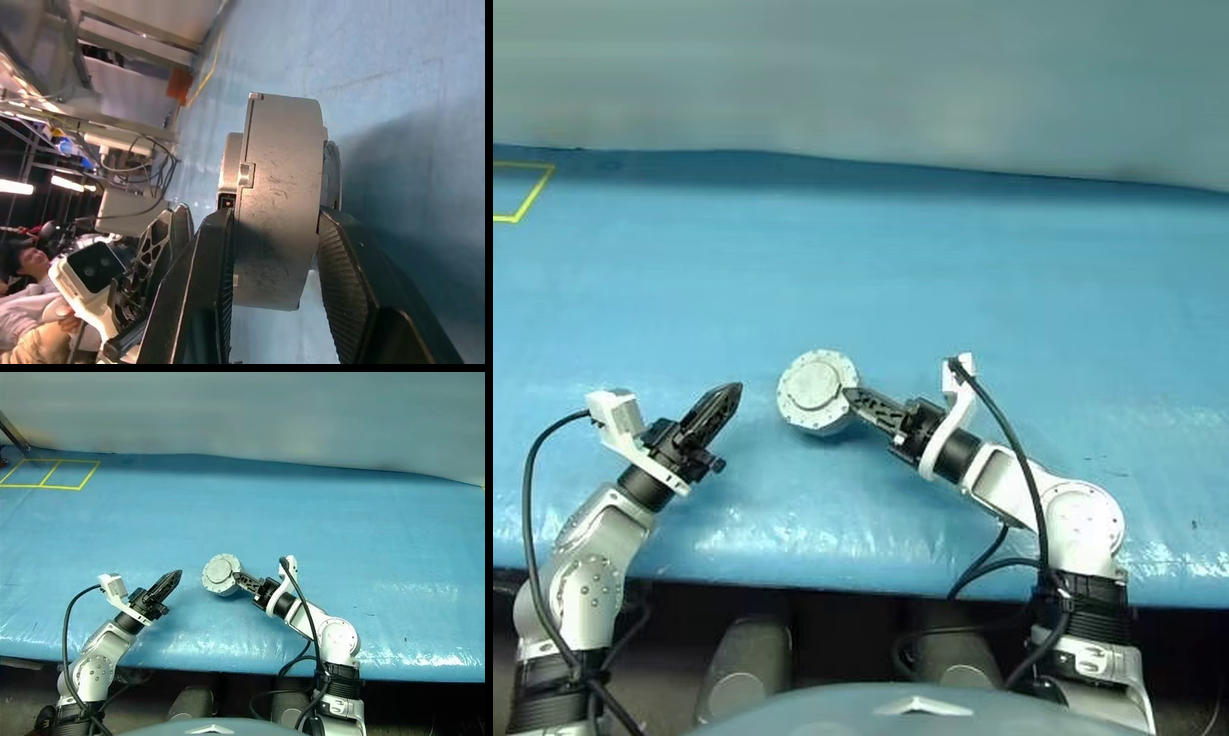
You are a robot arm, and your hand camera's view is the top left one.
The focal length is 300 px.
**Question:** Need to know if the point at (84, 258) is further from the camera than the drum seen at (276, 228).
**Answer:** Yes.

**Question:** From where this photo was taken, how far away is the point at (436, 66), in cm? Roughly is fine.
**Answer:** Maybe 13cm.

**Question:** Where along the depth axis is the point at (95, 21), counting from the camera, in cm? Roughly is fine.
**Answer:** The point at (95, 21) sits about 90cm away.

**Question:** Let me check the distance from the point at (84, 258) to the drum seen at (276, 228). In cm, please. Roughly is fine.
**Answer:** Estimated: 22cm.

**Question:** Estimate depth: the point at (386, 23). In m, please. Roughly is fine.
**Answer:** 0.16m.

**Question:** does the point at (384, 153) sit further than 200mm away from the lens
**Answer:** No.

